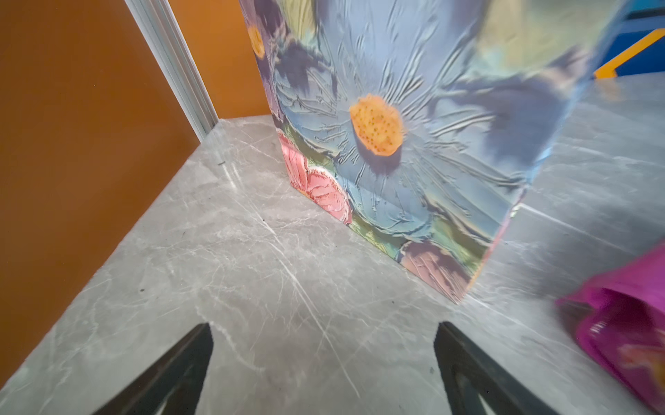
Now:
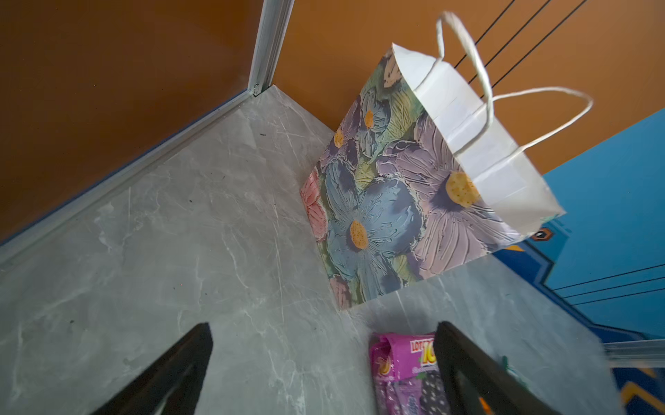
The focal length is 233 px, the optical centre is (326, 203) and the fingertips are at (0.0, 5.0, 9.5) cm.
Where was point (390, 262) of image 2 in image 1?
[470, 78]
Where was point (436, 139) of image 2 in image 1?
out of view
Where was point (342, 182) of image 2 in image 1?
[293, 77]
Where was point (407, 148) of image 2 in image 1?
out of view
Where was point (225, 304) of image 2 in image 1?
out of view
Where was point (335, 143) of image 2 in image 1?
[258, 54]
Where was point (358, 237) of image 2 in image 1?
[378, 131]
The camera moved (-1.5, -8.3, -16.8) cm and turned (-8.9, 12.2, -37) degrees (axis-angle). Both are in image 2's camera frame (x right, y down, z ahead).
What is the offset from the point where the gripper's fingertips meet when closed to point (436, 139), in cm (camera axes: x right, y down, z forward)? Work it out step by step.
Match in image 1: out of view, so can't triangulate
Depth by eye ≈ 19.6 cm
Right of the camera ≈ 9.3 cm
Down from the camera ≈ -5.1 cm
Offset = (right, down, depth) - fingertips = (9.3, -5.1, 19.6) - (0.0, 5.0, 9.5) = (9.3, -10.1, 10.1) cm
Between the fingers? no
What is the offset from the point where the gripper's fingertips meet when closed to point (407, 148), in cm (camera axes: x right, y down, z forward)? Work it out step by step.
Match in image 1: out of view, so can't triangulate
Depth by eye ≈ 22.2 cm
Right of the camera ≈ 7.7 cm
Down from the camera ≈ -5.0 cm
Offset = (right, down, depth) - fingertips = (7.7, -5.0, 22.2) - (0.0, 5.0, 9.5) = (7.7, -10.0, 12.7) cm
Between the fingers? no
